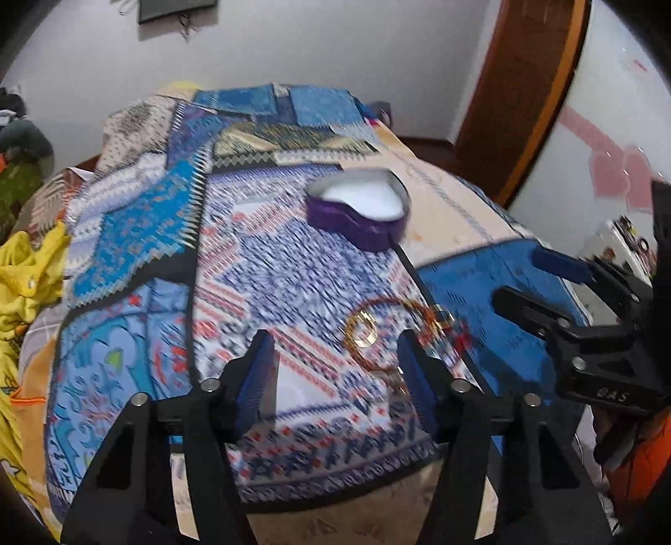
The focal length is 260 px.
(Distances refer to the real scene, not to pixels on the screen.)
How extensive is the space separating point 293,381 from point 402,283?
4.52 inches

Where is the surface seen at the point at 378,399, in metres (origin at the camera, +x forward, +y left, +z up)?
(0.136, -0.025, -0.075)

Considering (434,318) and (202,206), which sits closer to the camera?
(434,318)

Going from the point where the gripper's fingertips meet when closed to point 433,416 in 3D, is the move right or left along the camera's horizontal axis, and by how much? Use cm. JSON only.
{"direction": "right", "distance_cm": 3.0}

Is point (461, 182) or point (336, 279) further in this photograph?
point (461, 182)

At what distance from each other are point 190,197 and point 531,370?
35.5 centimetres

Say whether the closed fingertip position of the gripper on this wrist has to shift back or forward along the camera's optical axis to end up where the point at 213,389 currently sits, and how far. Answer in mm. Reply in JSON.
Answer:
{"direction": "back", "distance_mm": 58}

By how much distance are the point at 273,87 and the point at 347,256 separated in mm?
766

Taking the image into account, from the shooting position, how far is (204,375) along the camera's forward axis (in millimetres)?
117

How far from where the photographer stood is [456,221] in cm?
25.0

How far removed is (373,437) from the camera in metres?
0.12

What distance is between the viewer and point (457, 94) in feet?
5.15

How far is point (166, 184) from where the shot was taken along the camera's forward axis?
24.1 cm

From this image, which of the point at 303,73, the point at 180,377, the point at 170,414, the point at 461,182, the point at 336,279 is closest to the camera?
the point at 170,414

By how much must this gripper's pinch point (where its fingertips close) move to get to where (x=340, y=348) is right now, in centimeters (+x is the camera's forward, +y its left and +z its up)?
(3.0, -0.3, -1.5)

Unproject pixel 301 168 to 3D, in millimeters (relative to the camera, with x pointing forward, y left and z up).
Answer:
(302, 43, 126)

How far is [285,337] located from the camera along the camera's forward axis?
0.483 ft

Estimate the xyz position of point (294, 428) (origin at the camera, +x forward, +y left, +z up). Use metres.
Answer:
(0.110, 0.021, -0.078)

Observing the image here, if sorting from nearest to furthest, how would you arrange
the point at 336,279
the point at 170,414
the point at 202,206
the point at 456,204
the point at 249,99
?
the point at 170,414 → the point at 336,279 → the point at 202,206 → the point at 456,204 → the point at 249,99

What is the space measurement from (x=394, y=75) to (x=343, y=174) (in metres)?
1.64

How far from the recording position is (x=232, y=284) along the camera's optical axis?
17.6 centimetres

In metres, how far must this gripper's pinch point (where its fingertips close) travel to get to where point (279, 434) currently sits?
0.06

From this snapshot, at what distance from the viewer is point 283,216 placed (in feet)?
0.82

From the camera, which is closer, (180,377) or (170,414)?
(170,414)

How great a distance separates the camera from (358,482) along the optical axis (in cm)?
9.3

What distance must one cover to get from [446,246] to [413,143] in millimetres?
2002

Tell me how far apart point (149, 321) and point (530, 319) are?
0.21m
